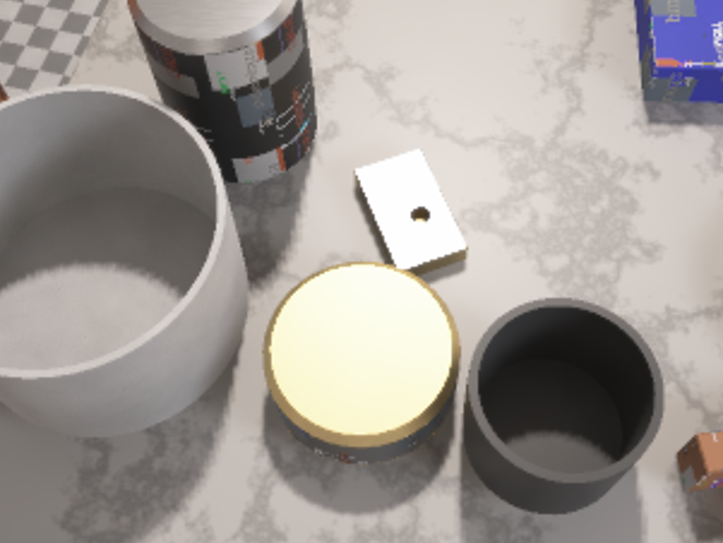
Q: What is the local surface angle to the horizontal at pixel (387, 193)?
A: 0 degrees
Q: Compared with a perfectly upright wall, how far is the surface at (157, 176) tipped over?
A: 2 degrees
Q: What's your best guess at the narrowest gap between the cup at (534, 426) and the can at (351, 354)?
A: 0.5 centimeters
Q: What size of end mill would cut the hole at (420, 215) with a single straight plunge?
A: 1.0 centimeters
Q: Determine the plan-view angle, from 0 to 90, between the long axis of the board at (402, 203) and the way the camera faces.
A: 17 degrees
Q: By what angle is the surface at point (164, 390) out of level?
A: 89 degrees
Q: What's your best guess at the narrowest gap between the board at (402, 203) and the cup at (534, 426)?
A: 5.4 centimeters
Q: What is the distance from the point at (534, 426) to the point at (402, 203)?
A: 12.3 centimeters
